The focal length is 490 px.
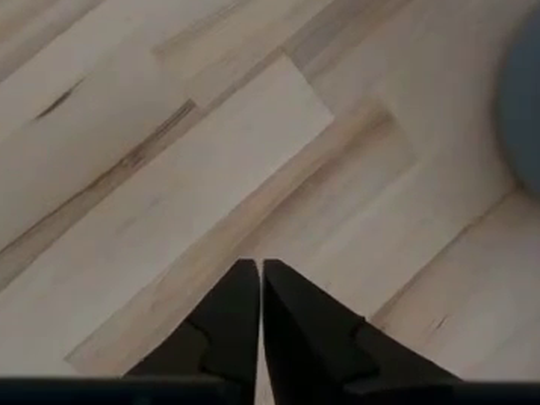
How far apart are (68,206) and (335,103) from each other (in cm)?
13.8

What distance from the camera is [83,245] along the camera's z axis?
218 mm

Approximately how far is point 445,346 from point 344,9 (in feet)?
0.613

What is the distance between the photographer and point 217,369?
0.061 metres

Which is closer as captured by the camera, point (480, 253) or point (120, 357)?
point (120, 357)

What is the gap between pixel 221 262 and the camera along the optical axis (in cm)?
23.8

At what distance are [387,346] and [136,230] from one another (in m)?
0.176

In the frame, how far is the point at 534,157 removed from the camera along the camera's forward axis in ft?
0.821

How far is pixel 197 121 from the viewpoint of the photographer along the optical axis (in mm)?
230

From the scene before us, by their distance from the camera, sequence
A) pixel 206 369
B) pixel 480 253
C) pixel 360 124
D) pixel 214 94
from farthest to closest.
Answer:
pixel 480 253
pixel 360 124
pixel 214 94
pixel 206 369

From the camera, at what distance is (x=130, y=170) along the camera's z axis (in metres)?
0.223

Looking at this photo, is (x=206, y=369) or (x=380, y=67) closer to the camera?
(x=206, y=369)

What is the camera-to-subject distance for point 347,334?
72mm

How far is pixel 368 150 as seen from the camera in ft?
0.842

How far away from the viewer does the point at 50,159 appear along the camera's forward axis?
21.2 centimetres

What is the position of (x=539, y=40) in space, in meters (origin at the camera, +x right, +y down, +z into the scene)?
(0.124, -0.075, 0.239)

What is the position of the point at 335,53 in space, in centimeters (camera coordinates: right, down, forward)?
(3.2, -7.4, 24.8)

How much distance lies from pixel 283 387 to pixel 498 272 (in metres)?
0.233

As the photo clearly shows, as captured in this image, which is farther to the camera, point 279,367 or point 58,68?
point 58,68

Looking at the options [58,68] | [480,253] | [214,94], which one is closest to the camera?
[58,68]

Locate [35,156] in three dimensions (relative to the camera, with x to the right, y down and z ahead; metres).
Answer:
(-0.105, -0.021, 0.210)

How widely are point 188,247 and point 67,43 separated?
10.9 cm

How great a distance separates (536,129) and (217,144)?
0.488ft
